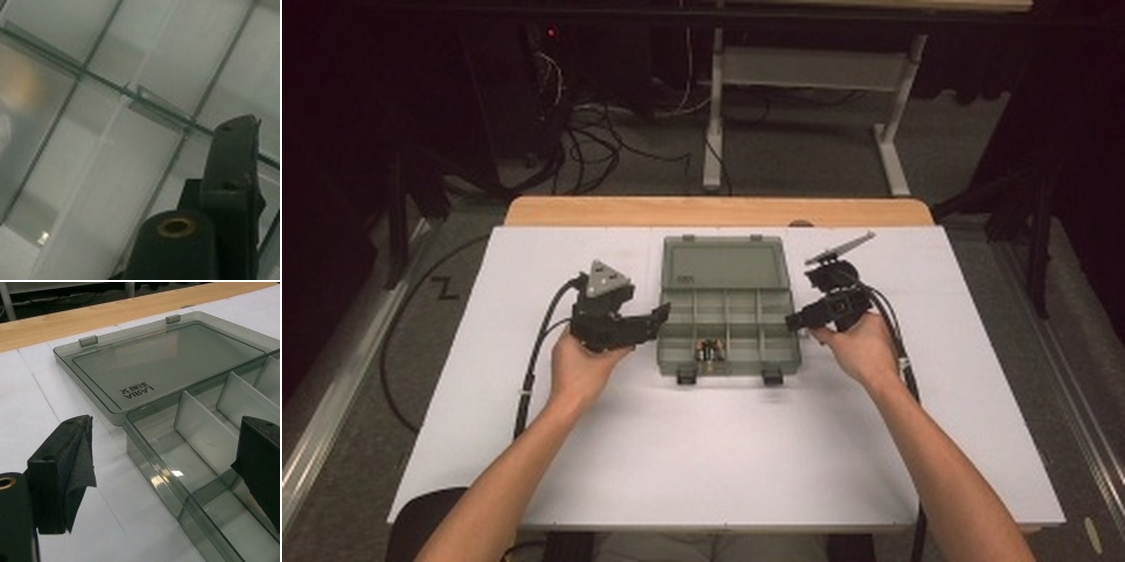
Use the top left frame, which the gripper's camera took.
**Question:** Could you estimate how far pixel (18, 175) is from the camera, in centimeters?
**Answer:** Around 17.9 centimeters

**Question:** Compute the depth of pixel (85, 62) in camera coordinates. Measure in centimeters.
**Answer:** Around 17.8 centimeters

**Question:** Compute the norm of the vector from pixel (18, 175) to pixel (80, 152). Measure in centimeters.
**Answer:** Around 2.4 centimeters

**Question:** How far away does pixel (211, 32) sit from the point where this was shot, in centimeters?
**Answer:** Around 14.0 centimeters

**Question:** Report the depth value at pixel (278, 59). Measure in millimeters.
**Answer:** Around 146 millimeters

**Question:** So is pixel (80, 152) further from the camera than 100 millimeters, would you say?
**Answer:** Yes

